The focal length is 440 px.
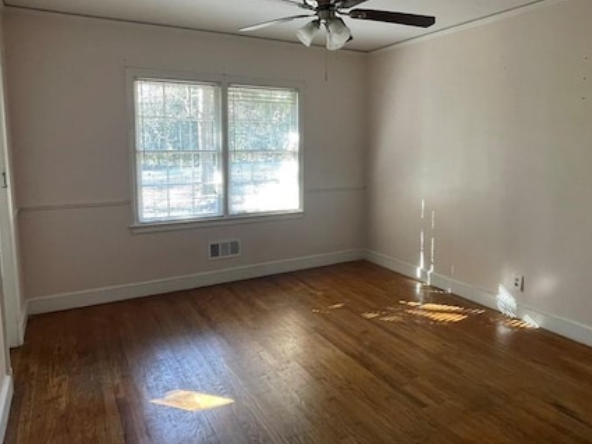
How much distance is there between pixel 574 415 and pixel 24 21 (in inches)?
183

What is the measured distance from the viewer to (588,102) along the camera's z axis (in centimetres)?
302

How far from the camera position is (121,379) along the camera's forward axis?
112 inches

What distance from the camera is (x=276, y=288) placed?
4477 mm

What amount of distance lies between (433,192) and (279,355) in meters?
2.33

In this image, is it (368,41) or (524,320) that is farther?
(368,41)

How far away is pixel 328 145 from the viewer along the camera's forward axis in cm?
507

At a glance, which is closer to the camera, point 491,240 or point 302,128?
point 491,240

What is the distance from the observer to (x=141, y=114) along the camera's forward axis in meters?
4.07

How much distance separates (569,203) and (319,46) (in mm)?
2960

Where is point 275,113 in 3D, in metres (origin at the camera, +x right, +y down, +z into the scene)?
(-0.22, -1.18, 4.73)

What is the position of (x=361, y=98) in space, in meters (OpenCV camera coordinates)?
(0.78, -1.48, 5.15)

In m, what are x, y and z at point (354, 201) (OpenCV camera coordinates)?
(0.72, -0.26, 5.36)

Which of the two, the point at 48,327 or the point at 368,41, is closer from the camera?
the point at 48,327

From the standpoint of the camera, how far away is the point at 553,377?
9.14ft

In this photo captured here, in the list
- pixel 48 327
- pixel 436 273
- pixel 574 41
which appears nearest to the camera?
pixel 574 41

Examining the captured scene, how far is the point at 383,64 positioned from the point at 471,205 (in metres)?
1.93

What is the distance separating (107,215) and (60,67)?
131cm

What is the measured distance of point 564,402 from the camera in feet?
8.27

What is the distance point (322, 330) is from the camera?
3.51 meters

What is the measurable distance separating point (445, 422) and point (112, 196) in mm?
3230

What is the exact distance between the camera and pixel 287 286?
14.9ft

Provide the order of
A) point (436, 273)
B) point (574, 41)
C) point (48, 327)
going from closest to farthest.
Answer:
1. point (574, 41)
2. point (48, 327)
3. point (436, 273)
